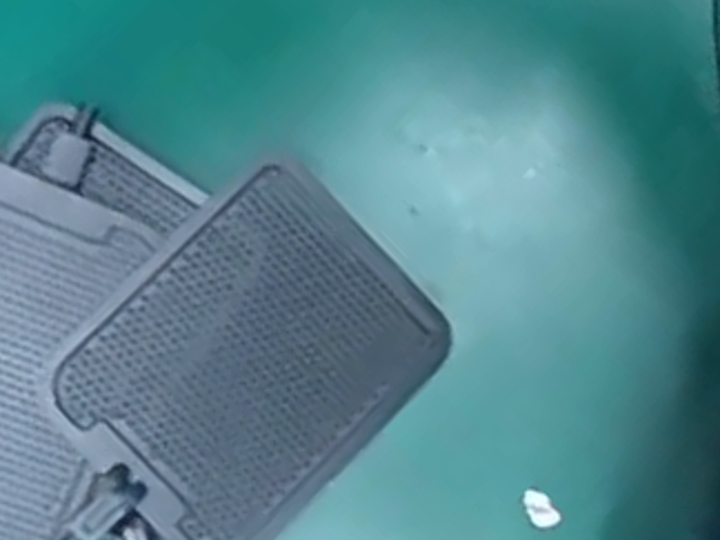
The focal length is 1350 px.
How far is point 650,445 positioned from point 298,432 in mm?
100

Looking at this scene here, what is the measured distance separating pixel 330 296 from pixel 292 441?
0.141 ft

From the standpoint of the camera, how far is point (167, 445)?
0.375 meters

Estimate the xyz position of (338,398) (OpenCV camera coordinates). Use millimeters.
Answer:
(-6, 37, 390)

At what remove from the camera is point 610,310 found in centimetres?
40.1

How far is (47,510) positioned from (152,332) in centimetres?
5.6

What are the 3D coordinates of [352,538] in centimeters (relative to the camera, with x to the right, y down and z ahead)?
(-0.2, 7.7, 38.5)

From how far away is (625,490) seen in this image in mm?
384

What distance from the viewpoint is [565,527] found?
384 mm

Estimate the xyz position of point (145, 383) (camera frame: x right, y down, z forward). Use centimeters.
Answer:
(-6.0, 3.2, 37.5)

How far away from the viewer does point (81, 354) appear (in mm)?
369

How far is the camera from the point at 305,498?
1.267ft

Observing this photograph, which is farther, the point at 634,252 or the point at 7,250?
the point at 634,252

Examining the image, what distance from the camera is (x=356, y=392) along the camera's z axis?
1.283ft

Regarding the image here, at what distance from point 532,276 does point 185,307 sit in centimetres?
10.5

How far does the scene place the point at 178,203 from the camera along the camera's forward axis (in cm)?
38.6

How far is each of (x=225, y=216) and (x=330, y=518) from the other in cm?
9.1

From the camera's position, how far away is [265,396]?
1.263 ft
